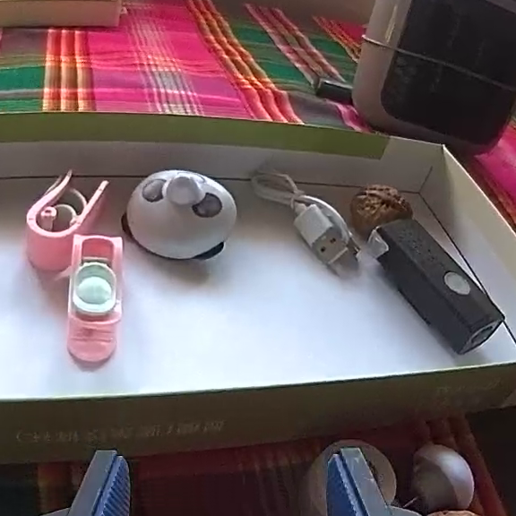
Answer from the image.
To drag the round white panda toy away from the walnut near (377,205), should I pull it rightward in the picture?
no
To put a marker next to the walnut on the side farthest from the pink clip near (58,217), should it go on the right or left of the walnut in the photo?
right
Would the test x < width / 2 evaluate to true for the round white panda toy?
yes
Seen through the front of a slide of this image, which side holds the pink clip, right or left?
left
